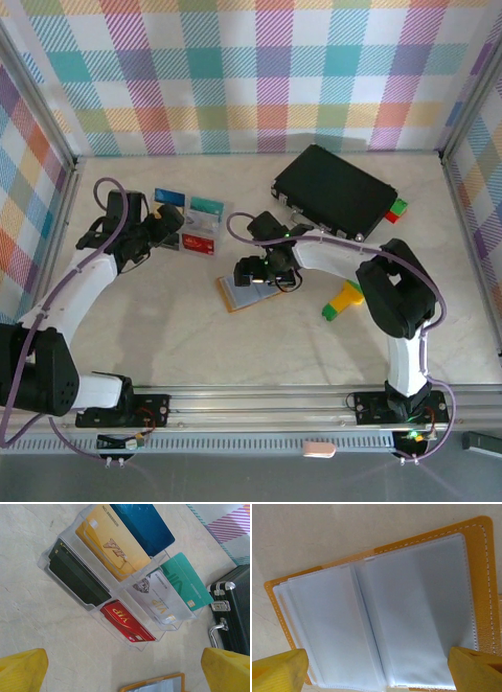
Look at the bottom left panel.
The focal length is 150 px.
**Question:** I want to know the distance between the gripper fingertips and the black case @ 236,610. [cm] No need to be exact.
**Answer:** Approx. 37 cm.

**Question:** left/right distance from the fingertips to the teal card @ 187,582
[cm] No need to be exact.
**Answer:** Right 9 cm.

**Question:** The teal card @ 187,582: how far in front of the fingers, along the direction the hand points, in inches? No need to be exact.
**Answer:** Approx. 5 in.

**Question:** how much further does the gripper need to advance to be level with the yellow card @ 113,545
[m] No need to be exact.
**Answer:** Approx. 0.12 m.

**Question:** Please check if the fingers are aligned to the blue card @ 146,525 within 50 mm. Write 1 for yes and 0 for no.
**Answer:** 0

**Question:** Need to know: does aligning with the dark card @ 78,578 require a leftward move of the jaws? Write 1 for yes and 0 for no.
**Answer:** 1

